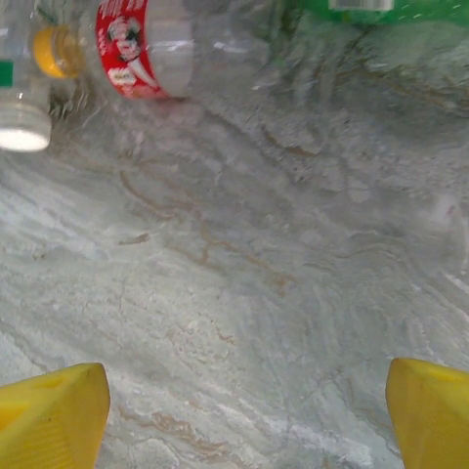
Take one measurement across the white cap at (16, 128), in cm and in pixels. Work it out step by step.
Physical span ≈ 3.3 cm
Endpoints: (16, 102), (16, 150)
Span in pixels = 150 - 102 = 48 px
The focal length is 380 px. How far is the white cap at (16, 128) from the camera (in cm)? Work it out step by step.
Distance = focal length * physical span / span in pixels = 380 * 3.3 / 48 = 26.1 cm
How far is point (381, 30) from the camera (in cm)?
22.6
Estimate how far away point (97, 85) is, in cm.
28.0
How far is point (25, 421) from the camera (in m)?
0.06
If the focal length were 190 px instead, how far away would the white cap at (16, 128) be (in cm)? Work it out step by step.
Distance = focal length * physical span / span in pixels = 190 * 3.3 / 48 = 13.1 cm
